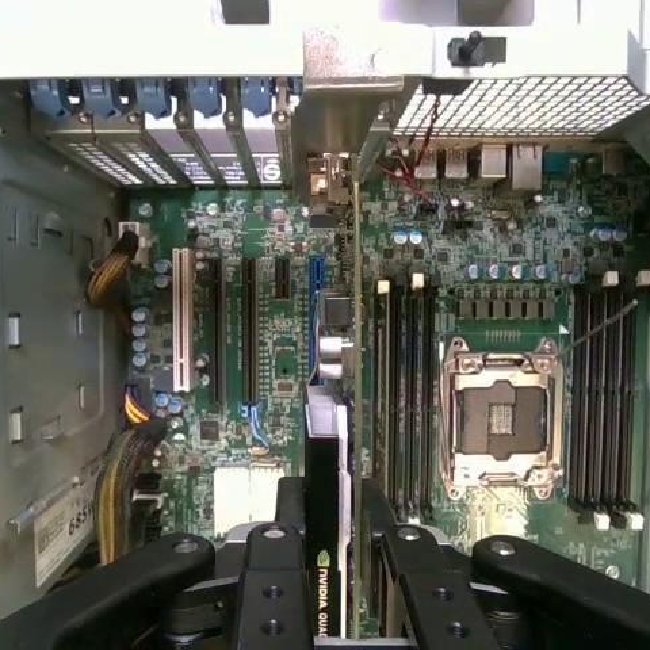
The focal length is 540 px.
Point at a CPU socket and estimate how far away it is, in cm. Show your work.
Position in the image: (503, 398)
Edge pixels: (501, 352), (501, 485)
Size in pixels = 485 - 352 = 133 px
Actual size: about 8.3 cm
Depth = focal length * actual size / size in pixels = 540 * 8.3 / 133 = 33.7 cm
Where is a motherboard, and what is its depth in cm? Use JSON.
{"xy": [490, 371], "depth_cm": 32.8}
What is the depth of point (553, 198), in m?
0.32
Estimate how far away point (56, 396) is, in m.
0.25
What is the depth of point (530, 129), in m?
0.28
